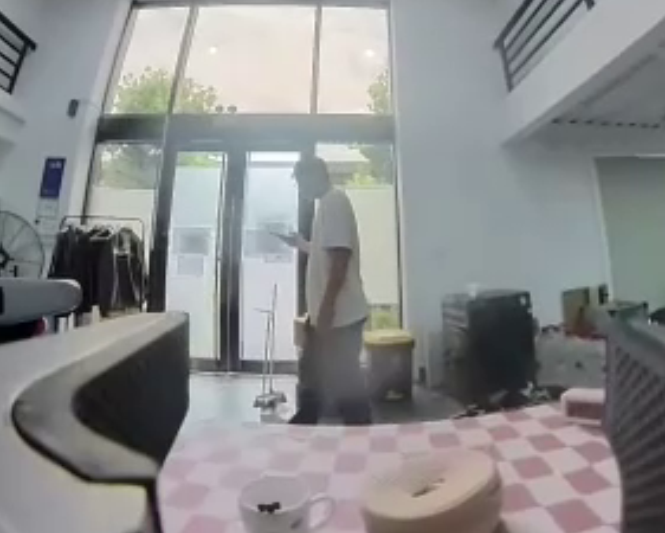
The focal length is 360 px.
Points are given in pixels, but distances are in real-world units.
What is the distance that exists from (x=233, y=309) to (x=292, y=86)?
8.150 feet

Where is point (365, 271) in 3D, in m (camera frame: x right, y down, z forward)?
(0.334, 0.055, 3.700)

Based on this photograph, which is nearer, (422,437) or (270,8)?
(422,437)

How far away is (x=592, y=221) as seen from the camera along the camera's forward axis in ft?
11.09

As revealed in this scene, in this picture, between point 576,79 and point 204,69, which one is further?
point 204,69

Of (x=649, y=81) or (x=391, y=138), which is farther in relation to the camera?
(x=391, y=138)

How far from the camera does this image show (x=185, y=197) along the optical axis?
3719mm

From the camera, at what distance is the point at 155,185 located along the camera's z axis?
12.090 feet

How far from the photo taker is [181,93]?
12.147 ft

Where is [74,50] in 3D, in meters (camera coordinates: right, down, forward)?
(-3.273, -2.315, 3.403)

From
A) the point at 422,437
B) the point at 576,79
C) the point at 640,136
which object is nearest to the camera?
the point at 422,437

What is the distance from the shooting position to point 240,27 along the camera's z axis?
370.0 cm

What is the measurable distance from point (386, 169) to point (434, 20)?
1.94 m

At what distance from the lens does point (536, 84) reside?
250.3 centimetres

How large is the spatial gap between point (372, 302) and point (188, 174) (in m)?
2.36

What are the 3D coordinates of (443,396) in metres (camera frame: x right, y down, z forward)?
(0.893, 1.127, 2.997)

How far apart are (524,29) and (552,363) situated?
3.21 meters

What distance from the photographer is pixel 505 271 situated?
3.41m

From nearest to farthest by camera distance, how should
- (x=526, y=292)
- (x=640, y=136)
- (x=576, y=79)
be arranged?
(x=576, y=79) < (x=526, y=292) < (x=640, y=136)

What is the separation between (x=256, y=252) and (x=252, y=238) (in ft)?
0.50

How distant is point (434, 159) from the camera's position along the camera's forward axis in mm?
3413

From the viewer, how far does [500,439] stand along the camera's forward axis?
76.8 cm

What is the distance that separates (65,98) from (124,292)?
7.716 ft
